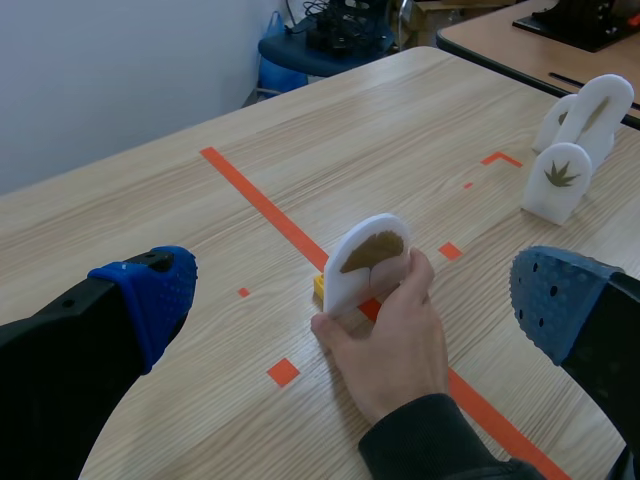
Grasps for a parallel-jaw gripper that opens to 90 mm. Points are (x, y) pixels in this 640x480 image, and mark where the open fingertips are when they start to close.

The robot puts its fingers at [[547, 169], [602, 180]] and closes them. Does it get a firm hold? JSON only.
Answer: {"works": false, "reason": "finger_hits_object"}

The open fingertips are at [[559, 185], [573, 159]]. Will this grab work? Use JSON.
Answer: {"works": true}

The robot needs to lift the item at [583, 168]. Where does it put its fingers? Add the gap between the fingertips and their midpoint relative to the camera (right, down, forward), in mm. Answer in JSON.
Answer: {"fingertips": [[525, 164], [602, 179]], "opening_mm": 79, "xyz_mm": [258, -82, 420]}

